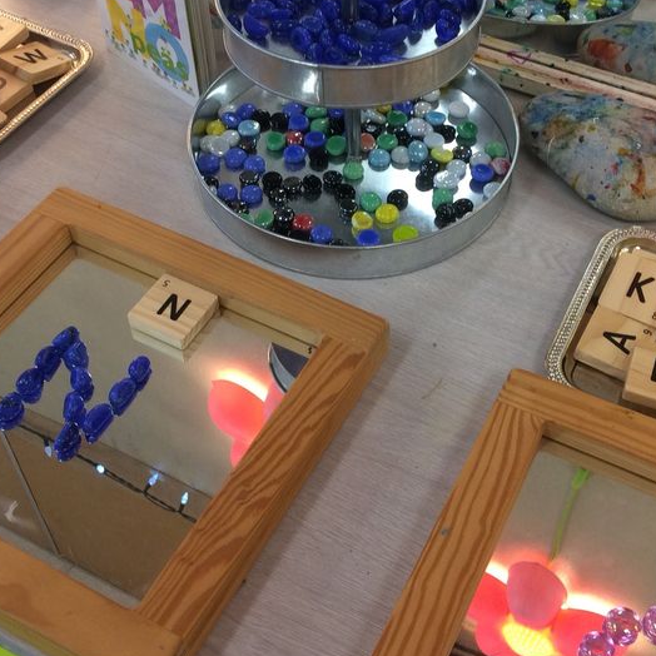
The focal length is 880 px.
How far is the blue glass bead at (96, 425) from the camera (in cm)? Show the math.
Endpoints: (109, 405), (83, 438)
Actual size ≈ 3.2 cm
Size in the image = sqrt((109 - 83)^2 + (438 - 405)^2) = 42 px
Distance from the camera = focal length * actual size / size in the image = 880 * 3.2 / 42 = 67.0 cm
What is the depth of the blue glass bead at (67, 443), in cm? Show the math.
Endpoints: (65, 425), (65, 461)
Actual size ≈ 2.7 cm
Size in the image = 461 - 425 = 36 px
Distance from the camera = focal length * actual size / size in the image = 880 * 2.7 / 36 = 66.0 cm
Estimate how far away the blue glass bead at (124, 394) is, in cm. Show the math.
Endpoints: (133, 381), (112, 413)
Actual size ≈ 2.9 cm
Size in the image = sqrt((133 - 112)^2 + (413 - 381)^2) = 38 px
Distance from the camera = focal length * actual size / size in the image = 880 * 2.9 / 38 = 67.2 cm
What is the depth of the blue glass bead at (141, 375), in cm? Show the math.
Endpoints: (139, 355), (139, 392)
Actual size ≈ 2.8 cm
Size in the image = 392 - 355 = 37 px
Distance from the camera = focal length * actual size / size in the image = 880 * 2.8 / 37 = 66.6 cm
